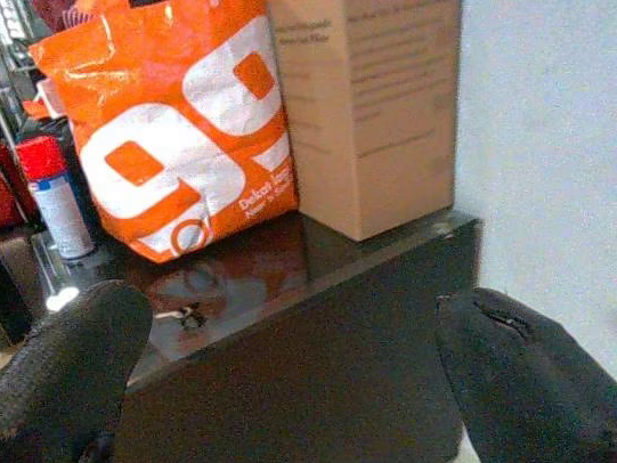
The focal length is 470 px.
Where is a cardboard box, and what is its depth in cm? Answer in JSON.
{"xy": [371, 102], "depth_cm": 51.5}
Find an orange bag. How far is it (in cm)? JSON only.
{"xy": [179, 137], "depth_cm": 55.9}
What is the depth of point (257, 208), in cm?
63.1
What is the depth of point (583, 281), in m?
0.53
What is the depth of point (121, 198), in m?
0.57
